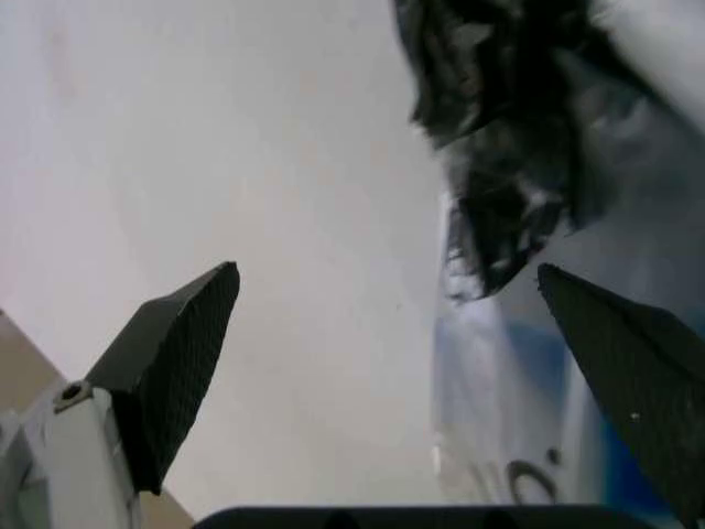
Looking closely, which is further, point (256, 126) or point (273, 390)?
point (273, 390)

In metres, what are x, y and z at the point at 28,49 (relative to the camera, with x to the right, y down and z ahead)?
(-0.281, -0.143, 0.313)

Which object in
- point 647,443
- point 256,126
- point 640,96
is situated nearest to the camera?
point 647,443

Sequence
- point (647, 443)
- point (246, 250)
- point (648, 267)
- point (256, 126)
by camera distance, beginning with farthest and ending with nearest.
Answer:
point (246, 250)
point (256, 126)
point (648, 267)
point (647, 443)

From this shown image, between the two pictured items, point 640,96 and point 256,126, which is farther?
point 256,126

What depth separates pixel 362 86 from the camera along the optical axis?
180 millimetres

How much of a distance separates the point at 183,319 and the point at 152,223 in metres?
0.28

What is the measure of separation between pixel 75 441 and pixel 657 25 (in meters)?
0.15

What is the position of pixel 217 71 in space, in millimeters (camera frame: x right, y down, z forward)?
(-80, -91, 220)

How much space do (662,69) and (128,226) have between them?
1.291 ft

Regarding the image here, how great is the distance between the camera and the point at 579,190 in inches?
4.86

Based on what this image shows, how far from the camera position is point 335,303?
0.25 m

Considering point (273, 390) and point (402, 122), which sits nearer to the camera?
point (402, 122)

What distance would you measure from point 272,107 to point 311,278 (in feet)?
0.29

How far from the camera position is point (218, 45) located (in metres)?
0.21

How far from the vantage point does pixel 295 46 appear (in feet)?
0.62

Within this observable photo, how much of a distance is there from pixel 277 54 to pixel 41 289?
0.58m

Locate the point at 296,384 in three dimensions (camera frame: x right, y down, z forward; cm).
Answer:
(-4.5, 7.8, 31.8)

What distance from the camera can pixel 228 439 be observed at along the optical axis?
441 mm

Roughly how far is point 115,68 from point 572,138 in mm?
299

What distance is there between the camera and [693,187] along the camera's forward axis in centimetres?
11.4

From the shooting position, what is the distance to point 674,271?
0.12 metres

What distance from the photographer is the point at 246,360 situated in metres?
0.34
